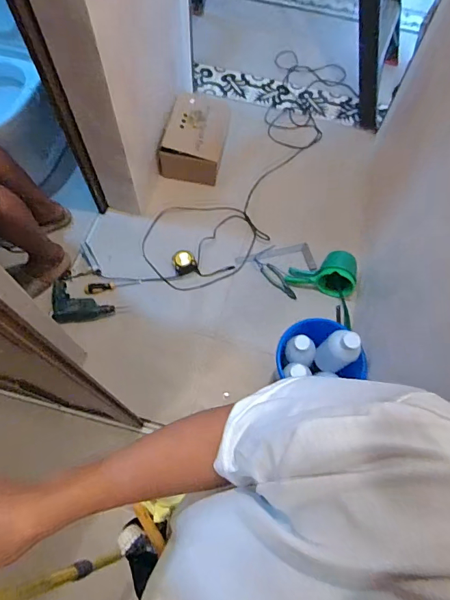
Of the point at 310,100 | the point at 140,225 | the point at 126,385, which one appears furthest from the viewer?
the point at 310,100

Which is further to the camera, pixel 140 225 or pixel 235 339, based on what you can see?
pixel 140 225

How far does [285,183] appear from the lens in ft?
5.590

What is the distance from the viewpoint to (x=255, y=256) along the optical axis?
5.066 feet

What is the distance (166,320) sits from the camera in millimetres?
1476

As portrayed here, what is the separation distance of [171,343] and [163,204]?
23.00 inches

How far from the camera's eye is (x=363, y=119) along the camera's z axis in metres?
1.863

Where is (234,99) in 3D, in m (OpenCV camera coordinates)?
(0.049, -0.983, 1.945)

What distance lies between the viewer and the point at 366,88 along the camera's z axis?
1.759m

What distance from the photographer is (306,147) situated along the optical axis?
6.064ft

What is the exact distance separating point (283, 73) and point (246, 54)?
0.228 m

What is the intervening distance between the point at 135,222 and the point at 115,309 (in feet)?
1.299

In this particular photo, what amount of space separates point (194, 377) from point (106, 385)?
0.310 metres

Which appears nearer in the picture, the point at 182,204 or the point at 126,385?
the point at 126,385

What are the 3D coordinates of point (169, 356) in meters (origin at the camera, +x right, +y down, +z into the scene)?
(-0.202, 0.207, 1.457)

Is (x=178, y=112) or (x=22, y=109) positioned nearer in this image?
(x=22, y=109)

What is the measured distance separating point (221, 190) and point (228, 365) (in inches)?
28.77

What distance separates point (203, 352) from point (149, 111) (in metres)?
0.903

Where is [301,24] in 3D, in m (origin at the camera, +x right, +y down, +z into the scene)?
(0.424, -1.533, 2.208)

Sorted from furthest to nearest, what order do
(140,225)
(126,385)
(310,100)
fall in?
(310,100) > (140,225) > (126,385)

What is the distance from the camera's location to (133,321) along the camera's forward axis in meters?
1.450

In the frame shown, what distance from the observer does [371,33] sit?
159.9cm

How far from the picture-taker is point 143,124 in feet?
4.669
